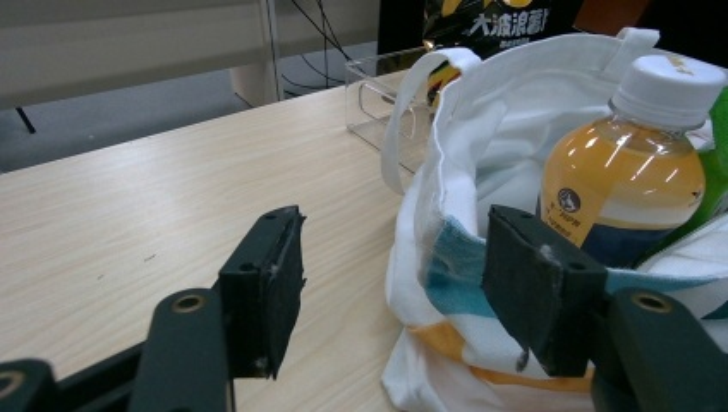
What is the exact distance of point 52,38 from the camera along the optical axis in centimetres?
115.0

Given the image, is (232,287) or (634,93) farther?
(634,93)

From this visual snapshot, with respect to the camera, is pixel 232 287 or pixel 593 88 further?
pixel 593 88

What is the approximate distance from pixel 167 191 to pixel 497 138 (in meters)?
0.301

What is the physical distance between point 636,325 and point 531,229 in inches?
1.25

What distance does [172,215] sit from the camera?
323mm

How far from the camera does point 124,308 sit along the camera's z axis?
0.247m

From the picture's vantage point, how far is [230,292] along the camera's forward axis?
6.8 centimetres

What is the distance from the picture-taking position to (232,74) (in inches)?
80.34

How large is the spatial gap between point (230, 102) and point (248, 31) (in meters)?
0.620

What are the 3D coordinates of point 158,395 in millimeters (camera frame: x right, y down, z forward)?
(-26, 24, 46)

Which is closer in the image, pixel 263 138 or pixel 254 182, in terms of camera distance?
pixel 254 182

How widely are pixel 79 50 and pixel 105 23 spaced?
0.122 metres

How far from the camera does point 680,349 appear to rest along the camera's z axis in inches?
2.10

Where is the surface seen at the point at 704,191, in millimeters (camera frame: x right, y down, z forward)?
(150, -7, 162)

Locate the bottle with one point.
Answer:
(632,172)

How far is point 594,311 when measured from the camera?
7.0 cm

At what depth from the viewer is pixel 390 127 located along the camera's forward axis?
25.9 centimetres
